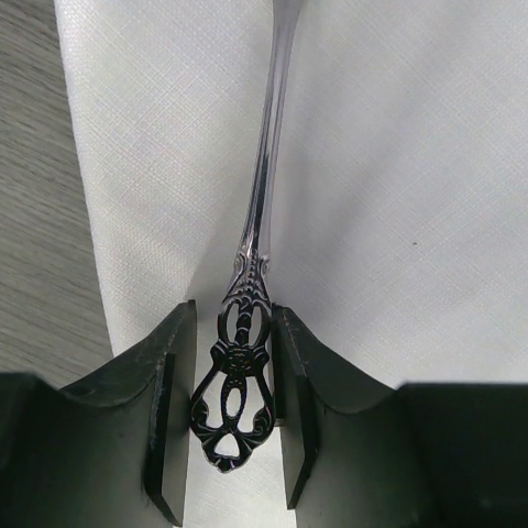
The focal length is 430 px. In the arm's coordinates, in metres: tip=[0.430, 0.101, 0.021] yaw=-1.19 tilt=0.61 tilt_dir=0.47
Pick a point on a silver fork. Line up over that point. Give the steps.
Silver fork: at (239, 356)
Where the gripper would land: (236, 315)
Error right in the picture ≈ 0.002 m
Error up in the picture ≈ -0.003 m
Picture right, in the arm's axes = (cos(yaw), sin(yaw)) = (cos(-1.19), sin(-1.19)) = (0.372, -0.928)
Picture up, in the arm's axes = (-sin(yaw), cos(yaw)) = (0.928, 0.372)
Move = error right × picture right + error up × picture up = 0.002 × (0.372, -0.928) + (-0.003) × (0.928, 0.372) = (-0.002, -0.003) m
Target = tip + move = (0.430, 0.101) + (-0.002, -0.003) = (0.428, 0.098) m
Length of the move = √((-0.002)² + (-0.003)²) = 0.004 m
Already lined up (within 0.02 m)? 0.004 < 0.02, so yes
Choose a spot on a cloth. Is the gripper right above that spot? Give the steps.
Cloth: at (435, 219)
Where the gripper would land: (236, 315)
Error right in the picture ≈ 0.063 m
Error up in the picture ≈ 0.034 m
Picture right, in the arm's axes = (cos(yaw), sin(yaw)) = (cos(-1.19), sin(-1.19)) = (0.372, -0.928)
Picture up, in the arm's axes = (-sin(yaw), cos(yaw)) = (0.928, 0.372)
Move = error right × picture right + error up × picture up = 0.063 × (0.372, -0.928) + 0.034 × (0.928, 0.372) = (0.055, -0.046) m
Target = tip + move = (0.430, 0.101) + (0.055, -0.046) = (0.485, 0.055) m
Length of the move = √(0.055² + (-0.046)²) = 0.072 m
Lined up (within 0.02 m)? 0.072 ≥ 0.02, so no
